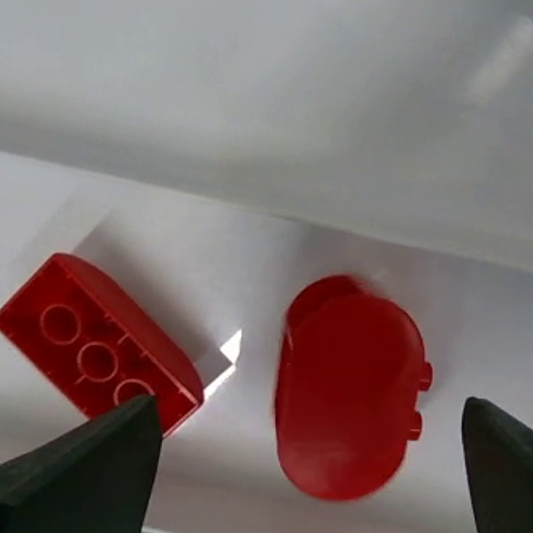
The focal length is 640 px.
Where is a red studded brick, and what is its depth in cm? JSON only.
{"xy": [96, 342], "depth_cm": 19.2}
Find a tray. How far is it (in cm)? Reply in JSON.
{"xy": [319, 46], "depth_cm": 19.1}
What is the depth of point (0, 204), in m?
0.208
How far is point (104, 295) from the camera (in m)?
0.193
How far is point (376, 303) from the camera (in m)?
0.177
